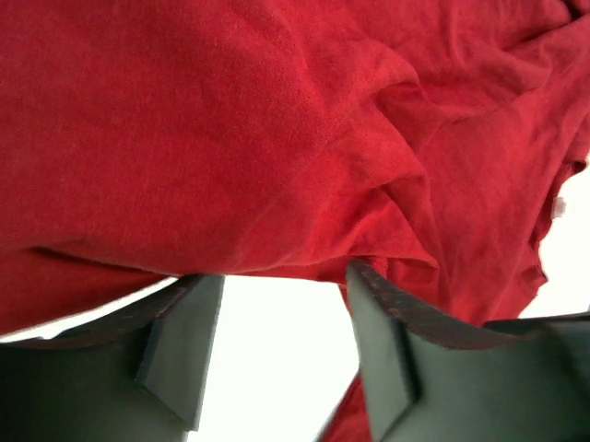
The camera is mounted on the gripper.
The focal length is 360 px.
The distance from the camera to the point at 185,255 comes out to 4.7 inches.
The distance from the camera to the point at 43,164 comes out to 3.9 inches.
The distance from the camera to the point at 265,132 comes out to 4.7 inches.
